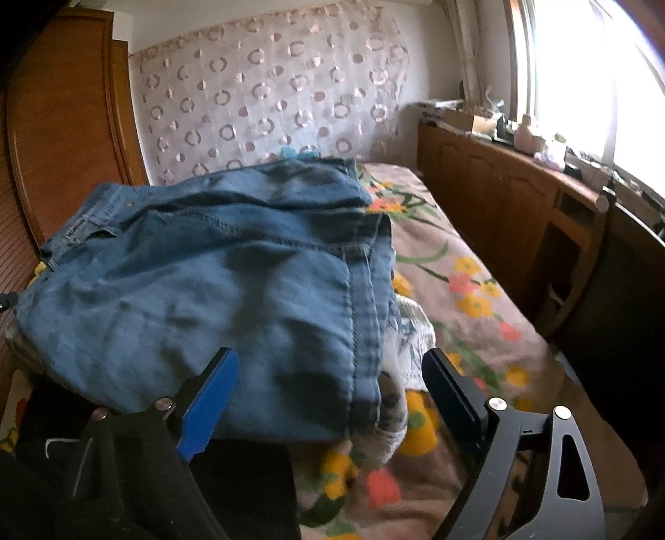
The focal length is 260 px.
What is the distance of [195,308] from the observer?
18.6cm

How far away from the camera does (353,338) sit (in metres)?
0.170

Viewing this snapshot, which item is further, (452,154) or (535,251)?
(452,154)

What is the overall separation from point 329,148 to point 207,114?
1074mm

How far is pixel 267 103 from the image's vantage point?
1.659m

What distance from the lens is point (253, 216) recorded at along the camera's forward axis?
27.0 centimetres

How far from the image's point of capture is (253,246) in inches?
9.19

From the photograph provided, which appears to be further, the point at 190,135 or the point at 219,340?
the point at 190,135

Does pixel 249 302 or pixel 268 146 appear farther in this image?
pixel 268 146

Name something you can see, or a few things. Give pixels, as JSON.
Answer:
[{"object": "window", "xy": [582, 74]}]

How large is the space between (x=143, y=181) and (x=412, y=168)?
95.46 inches

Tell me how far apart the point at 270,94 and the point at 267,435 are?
2210 millimetres

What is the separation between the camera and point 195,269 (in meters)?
0.221

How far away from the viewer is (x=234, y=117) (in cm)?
169.0

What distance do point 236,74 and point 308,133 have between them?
80.2 centimetres

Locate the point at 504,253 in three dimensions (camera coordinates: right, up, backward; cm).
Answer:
(89.1, 17.3, -113.3)

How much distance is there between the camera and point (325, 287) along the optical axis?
0.655 ft

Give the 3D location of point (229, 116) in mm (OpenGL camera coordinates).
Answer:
(-809, 1365, -1676)
